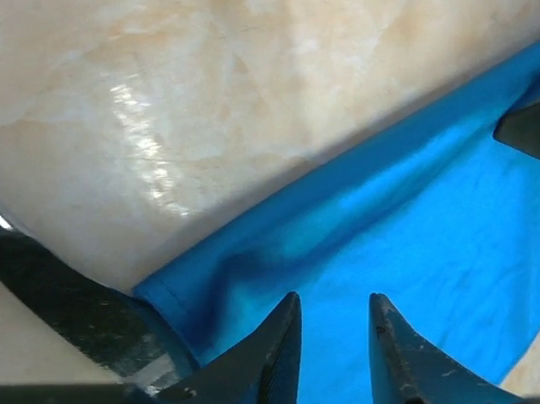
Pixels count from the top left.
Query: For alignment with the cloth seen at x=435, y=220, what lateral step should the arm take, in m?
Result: Right 0.050 m
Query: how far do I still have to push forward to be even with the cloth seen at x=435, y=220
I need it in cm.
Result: 8.1 cm
